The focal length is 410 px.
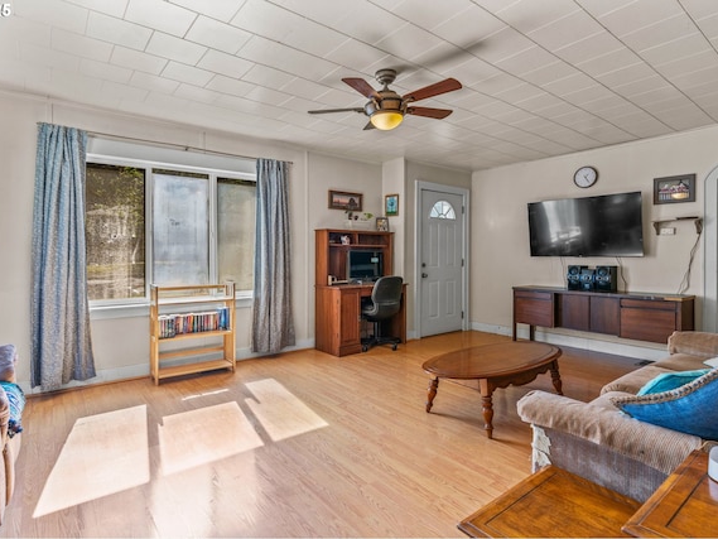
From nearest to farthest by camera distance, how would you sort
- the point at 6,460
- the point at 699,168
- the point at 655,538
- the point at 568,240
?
the point at 655,538 → the point at 6,460 → the point at 699,168 → the point at 568,240

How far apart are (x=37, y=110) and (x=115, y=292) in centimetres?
172

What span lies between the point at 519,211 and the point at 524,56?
136 inches

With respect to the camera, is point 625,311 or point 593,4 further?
point 625,311

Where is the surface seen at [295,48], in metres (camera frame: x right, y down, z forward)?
(-0.41, -1.43, 2.62)

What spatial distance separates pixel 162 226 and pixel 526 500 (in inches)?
164

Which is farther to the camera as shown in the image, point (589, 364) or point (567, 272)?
point (567, 272)

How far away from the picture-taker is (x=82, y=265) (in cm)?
360

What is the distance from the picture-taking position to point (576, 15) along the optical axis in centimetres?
229

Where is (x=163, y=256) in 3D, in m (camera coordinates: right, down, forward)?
(-2.08, -0.13, 4.29)

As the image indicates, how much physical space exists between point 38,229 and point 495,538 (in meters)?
4.01

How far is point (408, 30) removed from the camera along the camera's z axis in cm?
241

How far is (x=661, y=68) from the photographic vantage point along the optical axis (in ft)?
9.60

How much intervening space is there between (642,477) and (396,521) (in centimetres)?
105

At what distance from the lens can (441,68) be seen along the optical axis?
2.90 meters

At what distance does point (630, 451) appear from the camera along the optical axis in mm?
1318

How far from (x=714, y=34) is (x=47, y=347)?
536cm

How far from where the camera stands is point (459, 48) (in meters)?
2.63

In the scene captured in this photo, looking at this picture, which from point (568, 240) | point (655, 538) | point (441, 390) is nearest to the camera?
point (655, 538)

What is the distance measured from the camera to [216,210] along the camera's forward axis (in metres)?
4.63

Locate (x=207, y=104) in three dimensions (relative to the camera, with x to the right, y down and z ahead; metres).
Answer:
(-1.34, -1.46, 3.58)

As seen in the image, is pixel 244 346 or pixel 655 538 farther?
pixel 244 346

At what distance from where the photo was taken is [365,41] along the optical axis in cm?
252
